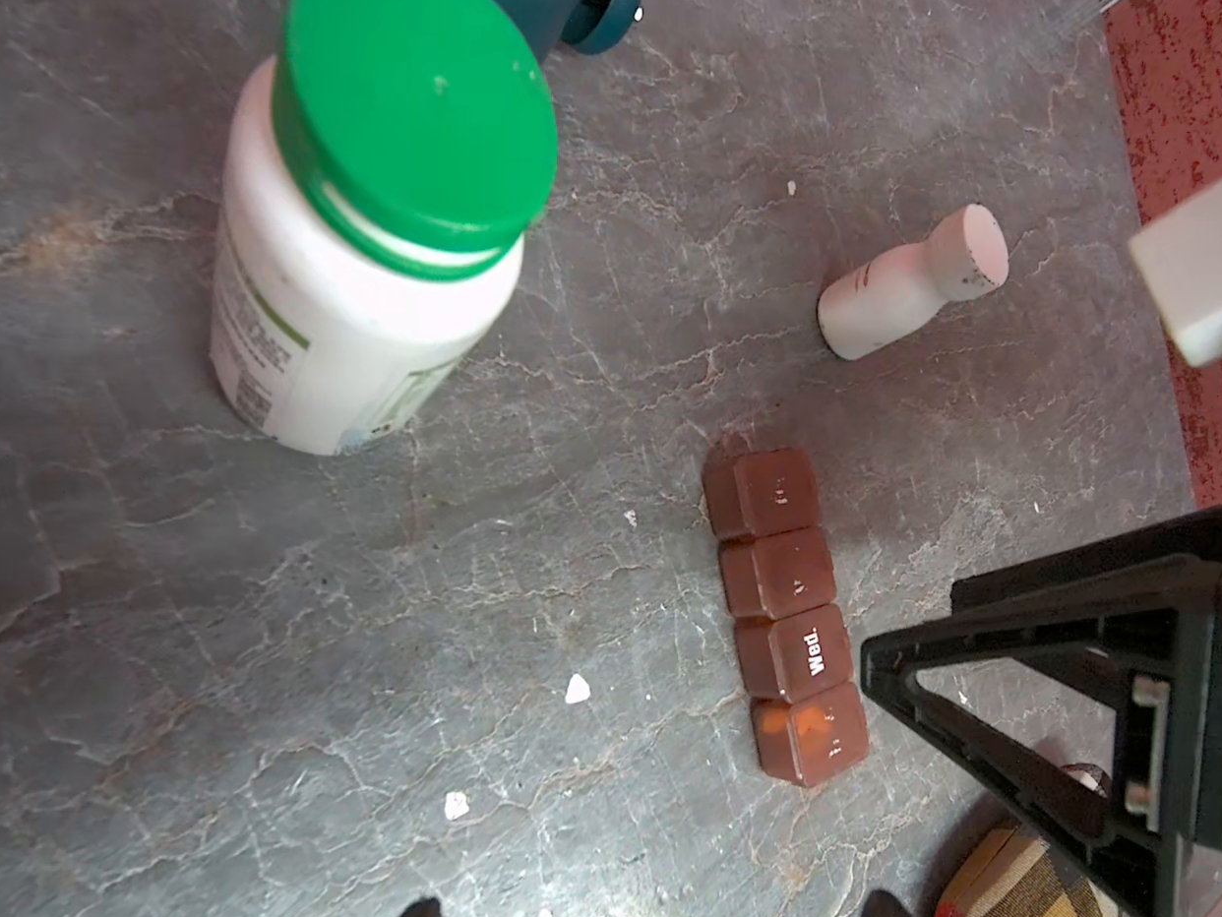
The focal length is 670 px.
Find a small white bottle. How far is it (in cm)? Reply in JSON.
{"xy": [393, 153], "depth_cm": 9.1}
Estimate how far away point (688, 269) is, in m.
0.269
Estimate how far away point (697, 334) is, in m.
0.267
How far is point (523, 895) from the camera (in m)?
0.197
